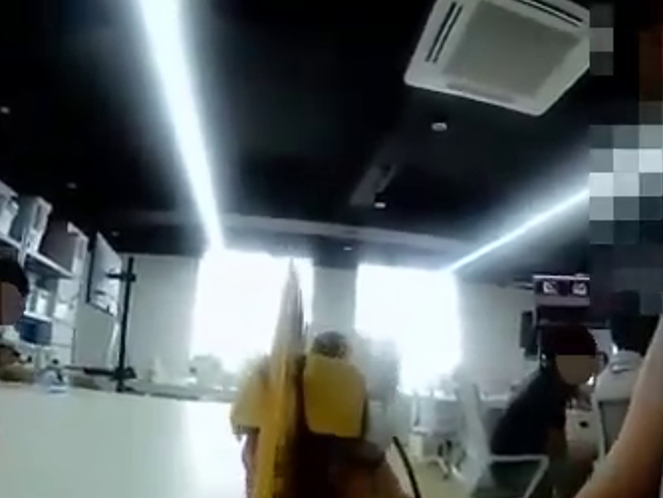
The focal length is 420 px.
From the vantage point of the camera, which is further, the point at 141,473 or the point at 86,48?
the point at 86,48

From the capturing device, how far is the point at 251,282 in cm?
485.2

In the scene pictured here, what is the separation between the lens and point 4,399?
926mm

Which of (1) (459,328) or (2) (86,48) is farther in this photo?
(1) (459,328)

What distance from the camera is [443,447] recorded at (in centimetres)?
318.9

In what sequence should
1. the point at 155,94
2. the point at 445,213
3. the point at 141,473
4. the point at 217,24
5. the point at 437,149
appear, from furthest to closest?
the point at 445,213 > the point at 437,149 > the point at 155,94 > the point at 217,24 > the point at 141,473

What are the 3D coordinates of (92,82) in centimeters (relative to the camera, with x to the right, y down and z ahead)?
(-166.4, -128.6, 252.6)

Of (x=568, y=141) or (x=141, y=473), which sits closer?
(x=141, y=473)

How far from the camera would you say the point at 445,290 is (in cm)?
507.4

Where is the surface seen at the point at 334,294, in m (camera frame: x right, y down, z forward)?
(0.034, 0.536, 4.951)

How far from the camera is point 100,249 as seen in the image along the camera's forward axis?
77.52 inches

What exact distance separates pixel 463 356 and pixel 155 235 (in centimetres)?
402.2

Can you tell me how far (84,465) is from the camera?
47.2cm

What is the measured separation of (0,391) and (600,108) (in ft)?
12.173

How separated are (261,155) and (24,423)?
10.362 feet

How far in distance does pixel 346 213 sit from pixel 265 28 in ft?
8.477

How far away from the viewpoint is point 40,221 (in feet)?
10.654

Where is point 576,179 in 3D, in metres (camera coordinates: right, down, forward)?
(2.244, -0.719, 3.366)

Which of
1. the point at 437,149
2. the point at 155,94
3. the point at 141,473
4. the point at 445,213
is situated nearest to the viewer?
the point at 141,473

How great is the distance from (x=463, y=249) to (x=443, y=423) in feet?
7.540

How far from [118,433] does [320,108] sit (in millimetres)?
2650

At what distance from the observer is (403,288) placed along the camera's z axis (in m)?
5.029

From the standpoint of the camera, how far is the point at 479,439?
1678 mm
